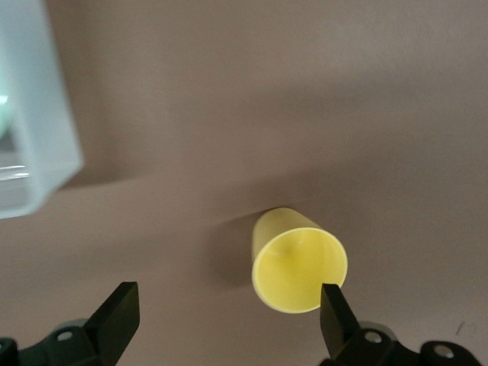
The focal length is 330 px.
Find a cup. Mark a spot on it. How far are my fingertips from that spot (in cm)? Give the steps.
Where the fingertips would meet: pixel (229, 304), depth ≈ 16.4 cm
Cup: pixel (296, 257), depth ≈ 32.4 cm
Ahead = object depth - fingertip depth = 32.4 - 16.4 = 16.0 cm
Right of the fingertips ≈ 5.7 cm
Down from the fingertips ≈ 1.3 cm
Straight-line distance = sqrt(ahead^2 + right^2 + down^2) = sqrt(16.0^2 + 5.7^2 + 1.3^2) = 17.0 cm
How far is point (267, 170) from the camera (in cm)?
32.3
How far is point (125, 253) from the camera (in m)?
0.325
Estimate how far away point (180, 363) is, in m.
0.363
